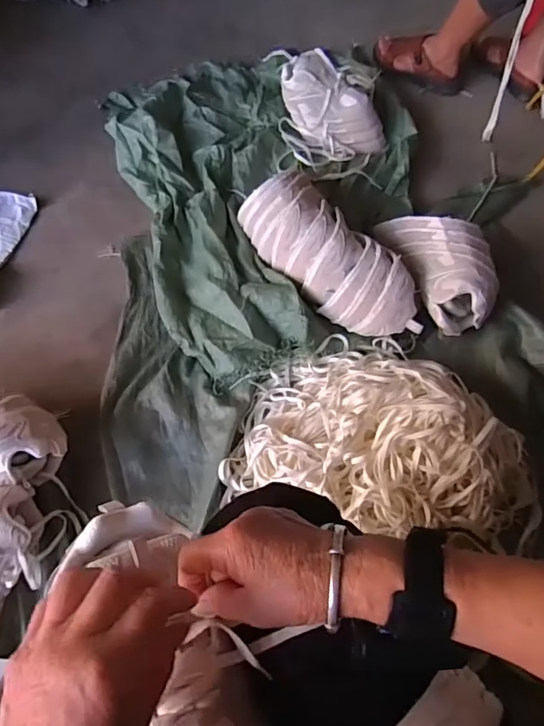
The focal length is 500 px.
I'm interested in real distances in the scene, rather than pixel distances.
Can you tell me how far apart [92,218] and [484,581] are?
3.801 ft

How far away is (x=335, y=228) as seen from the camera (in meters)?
0.925

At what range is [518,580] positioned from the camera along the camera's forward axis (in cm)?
28.4

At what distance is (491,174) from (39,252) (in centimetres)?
109.1

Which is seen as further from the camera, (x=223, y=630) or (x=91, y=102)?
(x=91, y=102)

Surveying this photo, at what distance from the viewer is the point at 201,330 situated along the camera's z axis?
0.942 m

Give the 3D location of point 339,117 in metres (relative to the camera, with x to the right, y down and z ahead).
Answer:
(0.167, -0.612, 1.245)

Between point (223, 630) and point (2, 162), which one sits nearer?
point (223, 630)

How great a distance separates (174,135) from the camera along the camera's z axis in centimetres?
124.8

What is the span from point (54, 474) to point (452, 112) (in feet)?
4.475

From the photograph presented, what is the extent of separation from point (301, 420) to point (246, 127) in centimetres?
85.5

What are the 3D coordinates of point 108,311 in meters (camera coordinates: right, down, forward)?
(-0.337, -0.106, 1.032)

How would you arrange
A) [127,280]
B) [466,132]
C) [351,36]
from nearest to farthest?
[127,280]
[466,132]
[351,36]

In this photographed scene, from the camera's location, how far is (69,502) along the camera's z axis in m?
0.814

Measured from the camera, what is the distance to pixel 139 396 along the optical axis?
938 mm

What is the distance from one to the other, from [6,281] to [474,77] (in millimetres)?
1453

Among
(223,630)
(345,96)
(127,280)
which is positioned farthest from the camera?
(345,96)

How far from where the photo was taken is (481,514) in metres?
0.762

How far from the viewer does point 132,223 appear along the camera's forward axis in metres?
1.175

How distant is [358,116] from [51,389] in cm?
96.1

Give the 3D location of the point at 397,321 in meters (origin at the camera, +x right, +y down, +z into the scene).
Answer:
(0.232, -0.076, 0.927)

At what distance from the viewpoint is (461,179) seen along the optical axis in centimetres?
121.1

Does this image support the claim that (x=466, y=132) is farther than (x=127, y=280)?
Yes
